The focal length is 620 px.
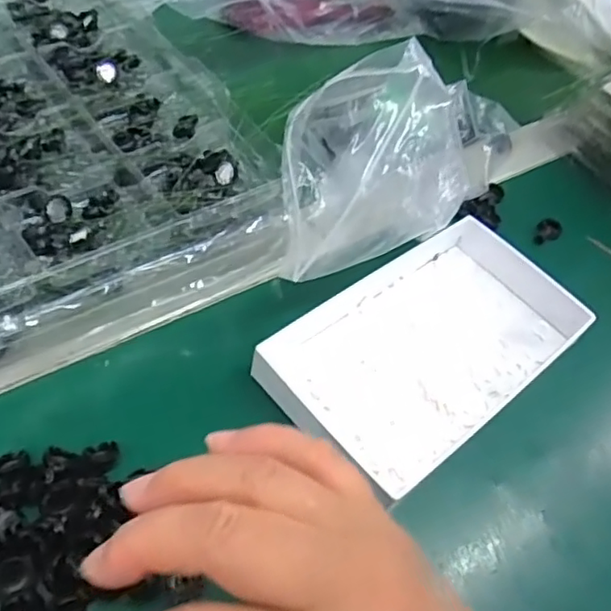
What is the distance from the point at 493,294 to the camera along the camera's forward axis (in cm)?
39.5

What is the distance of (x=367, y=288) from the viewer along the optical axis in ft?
1.202

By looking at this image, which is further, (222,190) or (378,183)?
(222,190)

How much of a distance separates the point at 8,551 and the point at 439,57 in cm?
54.3

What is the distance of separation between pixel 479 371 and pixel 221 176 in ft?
0.598

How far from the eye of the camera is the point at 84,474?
0.274 metres

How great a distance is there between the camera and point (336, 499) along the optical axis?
17.8cm

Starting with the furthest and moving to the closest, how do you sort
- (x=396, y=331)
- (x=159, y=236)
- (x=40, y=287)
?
1. (x=396, y=331)
2. (x=159, y=236)
3. (x=40, y=287)

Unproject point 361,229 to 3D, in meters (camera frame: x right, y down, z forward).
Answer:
(0.030, -0.040, 0.326)

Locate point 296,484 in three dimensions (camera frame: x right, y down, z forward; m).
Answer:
(-0.003, 0.050, 0.175)

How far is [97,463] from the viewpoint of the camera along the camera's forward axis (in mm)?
279

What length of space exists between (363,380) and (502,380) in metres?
0.081

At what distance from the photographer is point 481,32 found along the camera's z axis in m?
0.579

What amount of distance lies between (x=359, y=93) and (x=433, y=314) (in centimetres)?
13.6

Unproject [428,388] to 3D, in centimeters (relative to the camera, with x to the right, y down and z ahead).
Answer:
(6.7, 4.5, 34.0)

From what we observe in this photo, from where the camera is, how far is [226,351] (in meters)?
0.334

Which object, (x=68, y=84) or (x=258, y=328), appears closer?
(x=258, y=328)

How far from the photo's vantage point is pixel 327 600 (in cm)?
15.0

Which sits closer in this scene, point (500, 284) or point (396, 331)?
point (396, 331)

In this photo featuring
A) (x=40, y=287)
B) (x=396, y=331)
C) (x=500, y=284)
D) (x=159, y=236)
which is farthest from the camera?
(x=500, y=284)

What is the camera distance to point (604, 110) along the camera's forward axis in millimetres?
461

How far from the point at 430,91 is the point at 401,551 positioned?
0.771 feet

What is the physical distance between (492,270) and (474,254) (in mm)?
15
